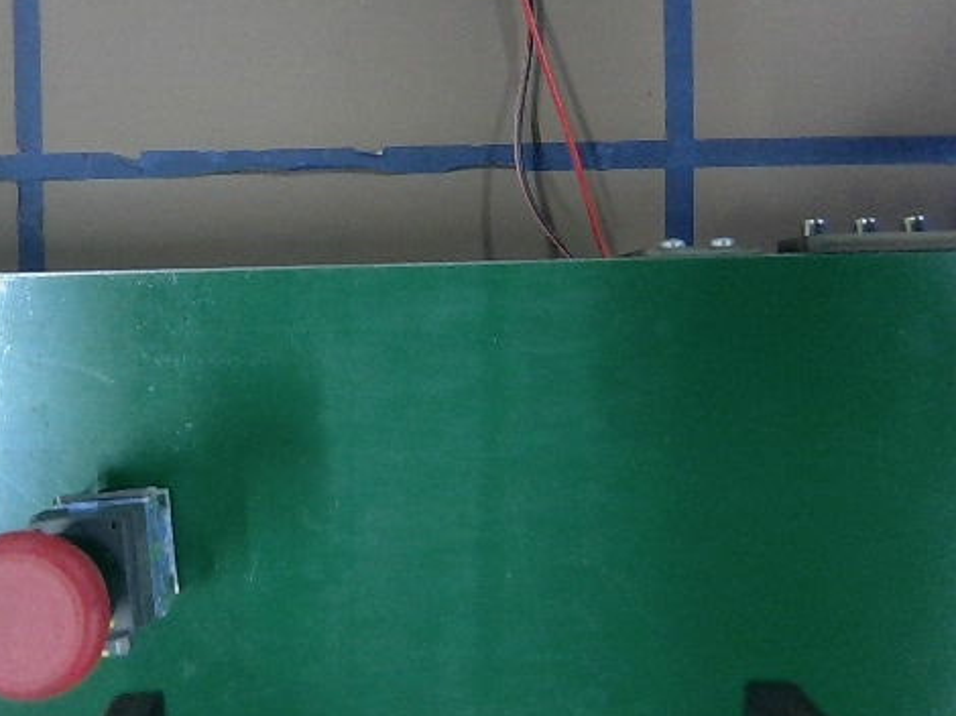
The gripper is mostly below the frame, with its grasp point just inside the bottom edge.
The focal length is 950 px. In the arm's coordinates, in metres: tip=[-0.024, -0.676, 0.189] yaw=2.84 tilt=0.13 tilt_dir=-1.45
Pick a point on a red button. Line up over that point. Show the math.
Red button: at (29, 611)
Where the gripper would land: (442, 565)
Error right in the picture ≈ -0.097 m
Error up in the picture ≈ 0.002 m
Picture right, in the arm's axes = (cos(yaw), sin(yaw)) = (cos(2.84), sin(2.84)) = (-0.955, 0.297)
Picture up, in the arm's axes = (-sin(yaw), cos(yaw)) = (-0.297, -0.955)
Move = error right · picture right + error up · picture up = -0.097 · (-0.955, 0.297) + 0.002 · (-0.297, -0.955) = (0.092, -0.031) m
Target = tip + move = (-0.024, -0.676) + (0.092, -0.031) = (0.068, -0.707) m
Length of the move = √(0.092² + (-0.031)²) = 0.097 m
Already lined up (within 0.02 m)? 0.097 ≥ 0.02, so no
